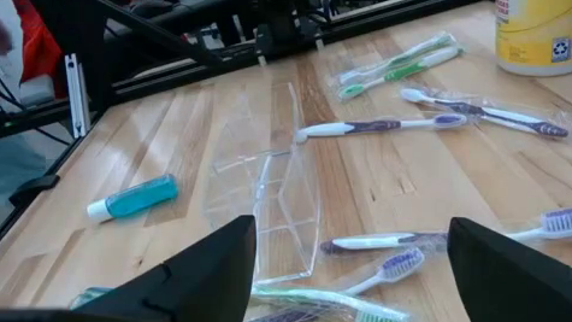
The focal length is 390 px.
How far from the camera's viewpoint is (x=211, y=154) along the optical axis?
0.49 metres

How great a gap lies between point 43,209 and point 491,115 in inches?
20.53

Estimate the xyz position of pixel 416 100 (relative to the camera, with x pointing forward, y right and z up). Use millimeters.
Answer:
(442, 150, 69)

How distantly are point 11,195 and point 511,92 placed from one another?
2.045 ft

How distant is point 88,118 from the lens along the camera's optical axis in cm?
68.0

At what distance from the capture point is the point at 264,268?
0.31 meters

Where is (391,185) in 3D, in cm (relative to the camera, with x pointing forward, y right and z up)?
(34.2, 9.5, -2.1)

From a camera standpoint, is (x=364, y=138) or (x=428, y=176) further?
(x=364, y=138)

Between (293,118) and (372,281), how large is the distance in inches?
11.11

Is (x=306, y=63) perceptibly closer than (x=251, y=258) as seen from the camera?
No

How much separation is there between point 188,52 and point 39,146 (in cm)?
35.3

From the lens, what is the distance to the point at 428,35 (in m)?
0.61

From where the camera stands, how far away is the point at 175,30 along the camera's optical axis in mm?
1089

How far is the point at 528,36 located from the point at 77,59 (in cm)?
69.1

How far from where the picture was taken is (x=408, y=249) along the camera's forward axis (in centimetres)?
27.6

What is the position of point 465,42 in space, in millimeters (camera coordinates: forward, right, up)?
(544, 257, 169)

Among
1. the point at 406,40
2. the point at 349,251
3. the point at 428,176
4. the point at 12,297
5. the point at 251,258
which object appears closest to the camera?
the point at 251,258

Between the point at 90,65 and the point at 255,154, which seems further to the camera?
the point at 90,65

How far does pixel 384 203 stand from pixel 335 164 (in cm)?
8.2

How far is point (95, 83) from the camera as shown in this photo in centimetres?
73.8

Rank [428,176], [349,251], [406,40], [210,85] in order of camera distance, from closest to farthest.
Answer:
1. [349,251]
2. [428,176]
3. [406,40]
4. [210,85]

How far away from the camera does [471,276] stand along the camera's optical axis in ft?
0.29

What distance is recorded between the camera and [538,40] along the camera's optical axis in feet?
1.28
